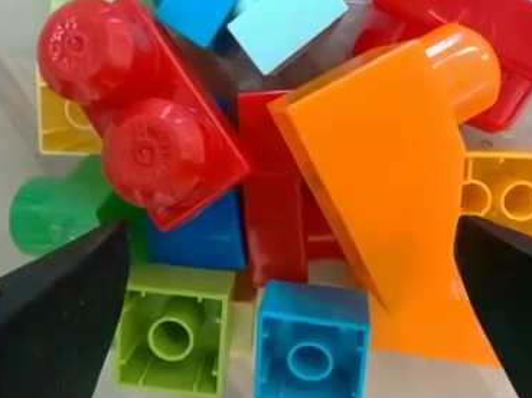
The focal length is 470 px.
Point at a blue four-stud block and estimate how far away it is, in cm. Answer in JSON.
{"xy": [315, 326], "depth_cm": 13.8}
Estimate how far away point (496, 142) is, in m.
0.174
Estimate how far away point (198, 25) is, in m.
0.141
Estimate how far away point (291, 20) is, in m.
0.141
